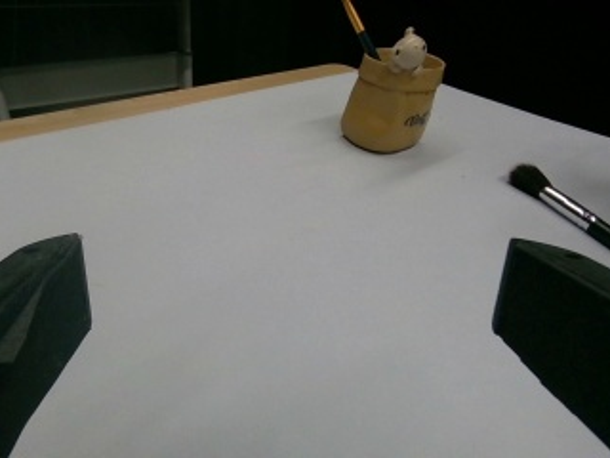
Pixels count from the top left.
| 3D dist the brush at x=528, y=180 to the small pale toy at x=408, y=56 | 0.14 m. |
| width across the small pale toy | 0.03 m. |
